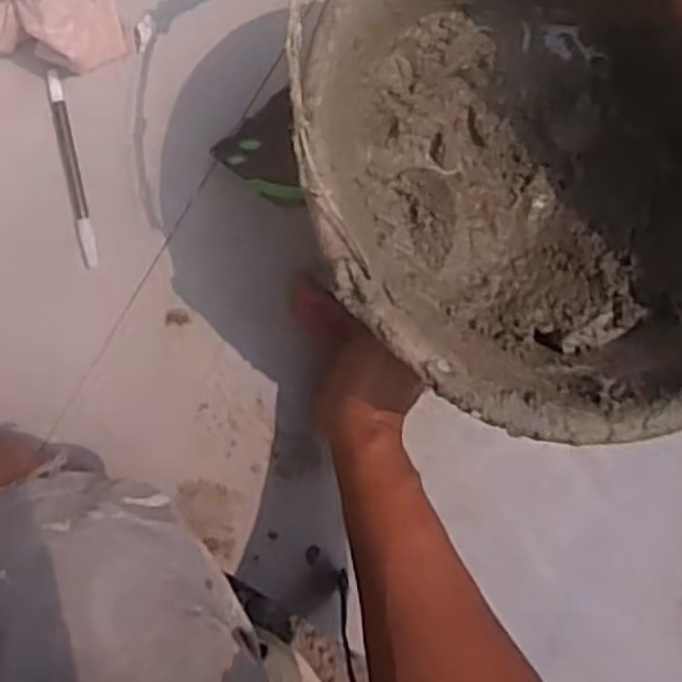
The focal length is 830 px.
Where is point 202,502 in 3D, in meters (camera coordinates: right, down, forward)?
(-0.104, 0.116, 0.635)

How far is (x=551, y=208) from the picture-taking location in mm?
563

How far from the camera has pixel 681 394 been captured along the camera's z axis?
0.451m

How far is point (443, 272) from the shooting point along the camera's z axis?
54.6cm

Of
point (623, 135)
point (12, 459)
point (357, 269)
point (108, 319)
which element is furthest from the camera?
point (108, 319)

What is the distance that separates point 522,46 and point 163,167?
0.264 m

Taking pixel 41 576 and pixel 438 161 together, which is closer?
pixel 41 576

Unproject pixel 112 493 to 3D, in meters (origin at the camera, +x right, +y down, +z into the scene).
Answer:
(-0.130, 0.084, 0.480)

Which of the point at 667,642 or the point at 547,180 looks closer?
the point at 547,180

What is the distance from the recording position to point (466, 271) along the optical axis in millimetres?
549

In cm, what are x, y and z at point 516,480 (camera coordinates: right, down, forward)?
(12.4, 9.6, 63.2)

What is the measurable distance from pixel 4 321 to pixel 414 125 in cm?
33.0

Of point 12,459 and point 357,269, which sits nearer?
point 357,269

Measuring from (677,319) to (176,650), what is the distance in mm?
330

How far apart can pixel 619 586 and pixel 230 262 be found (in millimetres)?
375

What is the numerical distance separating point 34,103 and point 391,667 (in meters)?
0.429

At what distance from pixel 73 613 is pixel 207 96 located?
0.349 metres

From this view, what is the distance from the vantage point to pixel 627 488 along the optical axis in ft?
2.128

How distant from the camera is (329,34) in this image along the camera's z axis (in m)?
0.399

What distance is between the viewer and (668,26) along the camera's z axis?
48.1cm

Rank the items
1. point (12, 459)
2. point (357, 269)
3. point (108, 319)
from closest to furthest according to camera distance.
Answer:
1. point (357, 269)
2. point (12, 459)
3. point (108, 319)

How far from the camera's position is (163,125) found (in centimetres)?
58.4

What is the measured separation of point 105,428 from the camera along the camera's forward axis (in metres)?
0.620
